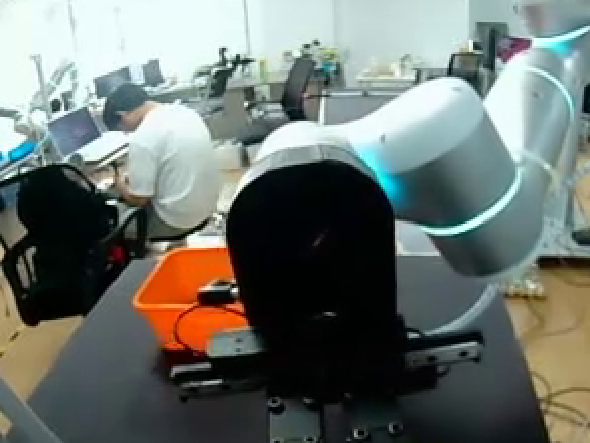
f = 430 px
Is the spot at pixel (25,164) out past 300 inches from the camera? no
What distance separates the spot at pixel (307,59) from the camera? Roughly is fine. 300 centimetres or so.
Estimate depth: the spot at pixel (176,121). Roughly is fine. Close to 177 centimetres.
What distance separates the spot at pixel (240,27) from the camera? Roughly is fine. I'd say 486 centimetres.
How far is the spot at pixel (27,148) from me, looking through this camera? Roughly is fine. It's 278 centimetres away.
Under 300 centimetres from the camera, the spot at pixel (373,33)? no
